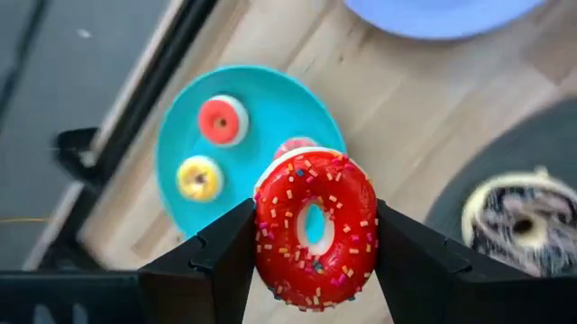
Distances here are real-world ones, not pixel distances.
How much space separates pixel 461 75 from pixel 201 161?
0.25 meters

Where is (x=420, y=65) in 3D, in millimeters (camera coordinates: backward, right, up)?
(-246, 110, 84)

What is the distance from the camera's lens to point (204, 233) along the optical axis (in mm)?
75

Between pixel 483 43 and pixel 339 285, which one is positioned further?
pixel 483 43

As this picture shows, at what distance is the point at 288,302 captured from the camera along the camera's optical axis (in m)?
0.09

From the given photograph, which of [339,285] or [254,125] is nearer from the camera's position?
[339,285]

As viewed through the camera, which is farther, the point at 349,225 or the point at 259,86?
the point at 259,86

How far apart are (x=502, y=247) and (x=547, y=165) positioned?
0.256ft

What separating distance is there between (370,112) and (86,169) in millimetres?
333

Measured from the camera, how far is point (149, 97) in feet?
1.03

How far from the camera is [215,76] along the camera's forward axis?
27.9 cm

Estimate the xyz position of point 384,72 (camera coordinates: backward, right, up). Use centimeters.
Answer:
(-25.4, 8.2, 8.1)

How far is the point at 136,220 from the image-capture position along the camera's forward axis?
0.36 m

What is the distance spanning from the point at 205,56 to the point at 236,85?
52mm

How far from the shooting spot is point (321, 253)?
8.9 centimetres

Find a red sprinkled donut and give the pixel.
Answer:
[315, 229]

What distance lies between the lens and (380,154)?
0.876 ft

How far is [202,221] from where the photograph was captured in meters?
0.32
